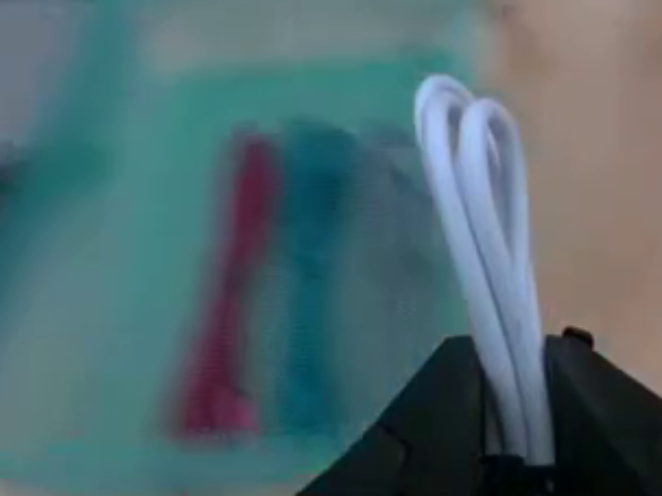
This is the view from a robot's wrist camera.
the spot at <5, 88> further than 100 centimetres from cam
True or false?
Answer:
True
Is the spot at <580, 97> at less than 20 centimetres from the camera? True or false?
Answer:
False
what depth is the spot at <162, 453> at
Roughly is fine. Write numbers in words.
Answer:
Twenty-seven centimetres
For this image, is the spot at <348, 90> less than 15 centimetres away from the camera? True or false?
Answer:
False
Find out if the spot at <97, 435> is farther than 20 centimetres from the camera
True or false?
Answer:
True
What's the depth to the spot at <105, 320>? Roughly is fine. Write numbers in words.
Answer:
Thirty-one centimetres
